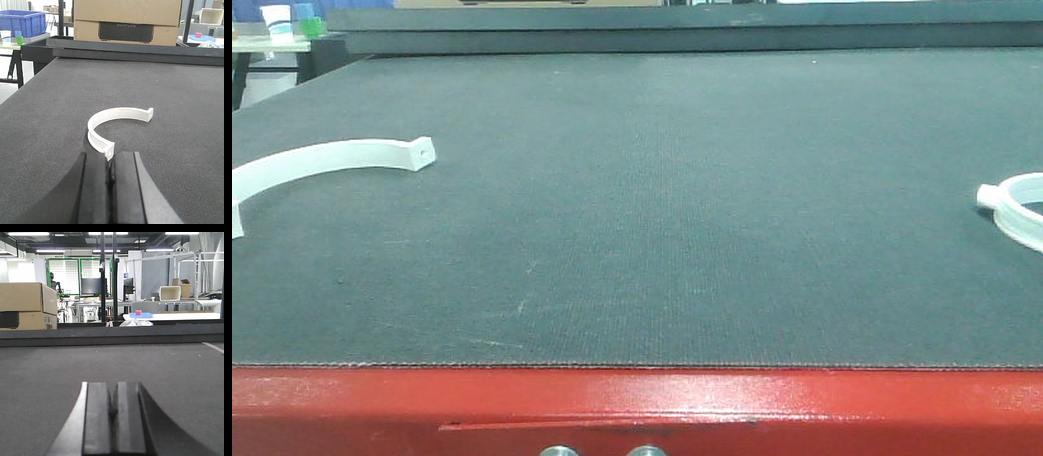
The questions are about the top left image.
1. Is it more than 100 cm from the camera to the PVC pipe at 117,111? Answer yes or no.
No
2. How far from the blue bin at 12,23 is the spot at pixel 127,164? (Unit: cm)
172.6
3. Distance between the PVC pipe at 117,111 and the spot at pixel 169,67 please
(Unit: cm)
55.8
4. Could you tell me how far apart the spot at pixel 42,111 and the spot at pixel 198,197 really are? (Unit: cm)
36.6
5. what depth is the blue bin at 12,23 at
(Unit: cm)
155.4
6. depth of the spot at pixel 213,62
(Unit: cm)
105.1
7. If I'm looking through this camera, how far away is the spot at pixel 23,109? (Unit: cm)
53.2
